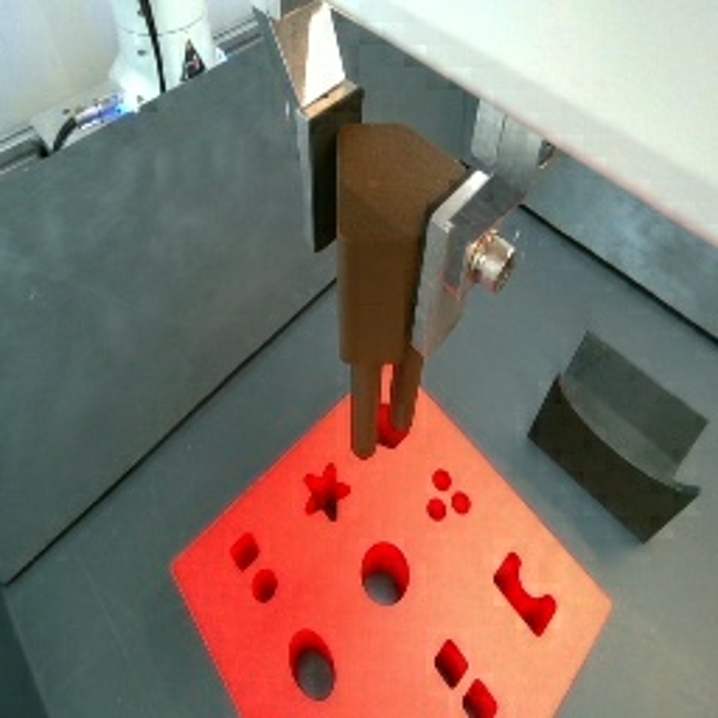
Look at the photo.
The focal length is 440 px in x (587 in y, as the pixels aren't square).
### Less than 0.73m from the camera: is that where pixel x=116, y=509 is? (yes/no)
Yes

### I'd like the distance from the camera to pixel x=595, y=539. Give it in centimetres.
38.5cm

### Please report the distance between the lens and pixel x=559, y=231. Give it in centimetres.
57.6cm

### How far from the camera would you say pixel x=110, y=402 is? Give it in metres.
0.376m

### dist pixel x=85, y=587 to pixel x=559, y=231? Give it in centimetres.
60.4cm

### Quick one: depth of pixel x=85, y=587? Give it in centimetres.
36.0cm

